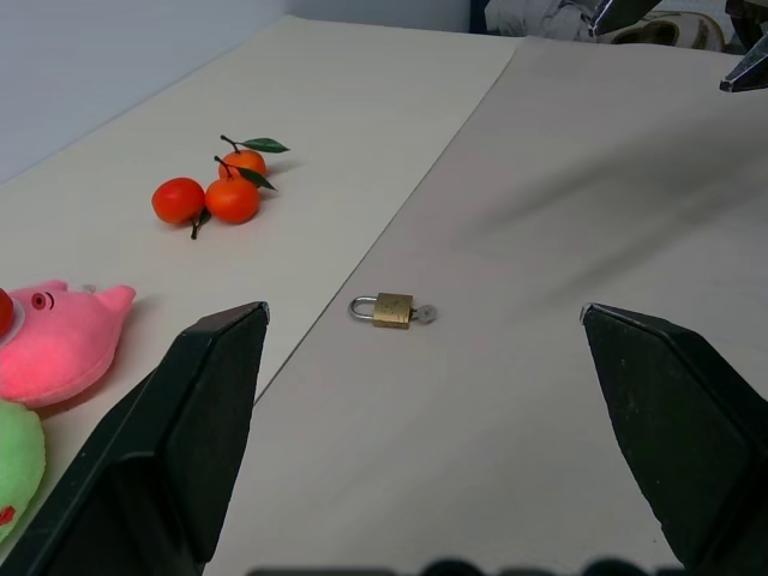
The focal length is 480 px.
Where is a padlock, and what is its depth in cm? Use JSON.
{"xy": [393, 309], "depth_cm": 29.9}
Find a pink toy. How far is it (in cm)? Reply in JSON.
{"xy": [60, 342], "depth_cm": 25.9}
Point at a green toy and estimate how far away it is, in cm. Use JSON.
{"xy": [22, 443], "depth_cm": 22.9}
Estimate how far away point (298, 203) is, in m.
0.402
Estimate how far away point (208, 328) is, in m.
0.079
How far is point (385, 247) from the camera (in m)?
0.352
